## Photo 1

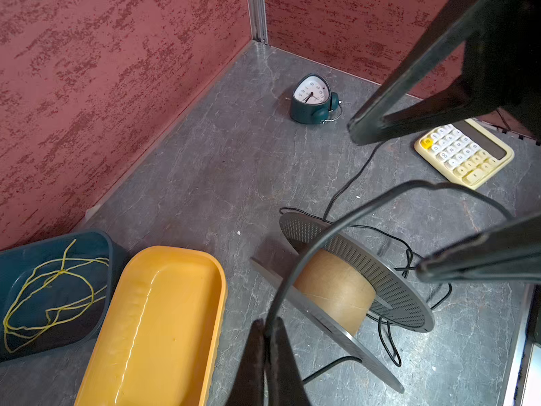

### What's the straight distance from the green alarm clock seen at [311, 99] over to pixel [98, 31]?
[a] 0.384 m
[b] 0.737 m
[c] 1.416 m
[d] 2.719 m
[a] 0.384 m

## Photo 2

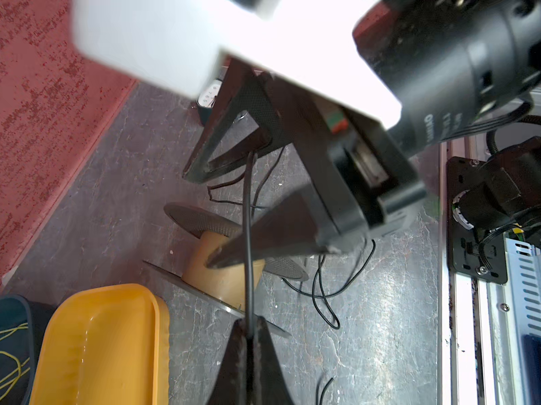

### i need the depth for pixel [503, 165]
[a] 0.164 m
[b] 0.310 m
[b] 0.310 m

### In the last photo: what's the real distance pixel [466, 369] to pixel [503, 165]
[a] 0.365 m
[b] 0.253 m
[b] 0.253 m

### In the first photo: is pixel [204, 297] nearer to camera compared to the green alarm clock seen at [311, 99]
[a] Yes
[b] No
[a] Yes

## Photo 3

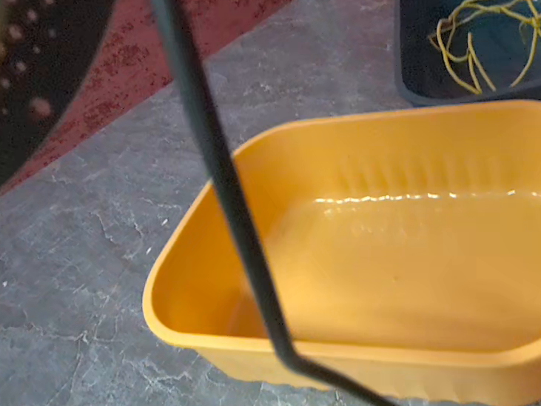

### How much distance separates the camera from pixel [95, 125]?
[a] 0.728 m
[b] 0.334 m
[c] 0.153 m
[a] 0.728 m

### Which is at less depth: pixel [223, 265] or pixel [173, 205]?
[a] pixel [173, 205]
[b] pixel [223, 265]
[b] pixel [223, 265]

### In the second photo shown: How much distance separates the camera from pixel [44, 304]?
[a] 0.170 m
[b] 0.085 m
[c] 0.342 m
[c] 0.342 m

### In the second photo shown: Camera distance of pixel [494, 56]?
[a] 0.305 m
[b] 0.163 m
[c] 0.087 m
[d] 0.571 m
[c] 0.087 m

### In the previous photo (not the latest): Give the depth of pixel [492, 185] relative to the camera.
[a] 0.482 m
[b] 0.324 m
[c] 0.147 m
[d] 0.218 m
[b] 0.324 m

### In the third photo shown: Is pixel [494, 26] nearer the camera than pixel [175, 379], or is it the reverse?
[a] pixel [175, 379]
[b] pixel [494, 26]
[a] pixel [175, 379]

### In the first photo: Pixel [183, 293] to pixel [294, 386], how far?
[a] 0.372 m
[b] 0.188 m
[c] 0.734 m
[a] 0.372 m

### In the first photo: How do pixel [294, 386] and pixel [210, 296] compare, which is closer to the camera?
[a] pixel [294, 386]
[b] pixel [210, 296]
[a] pixel [294, 386]

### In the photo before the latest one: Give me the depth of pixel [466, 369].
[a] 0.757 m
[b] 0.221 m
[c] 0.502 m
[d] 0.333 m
[d] 0.333 m

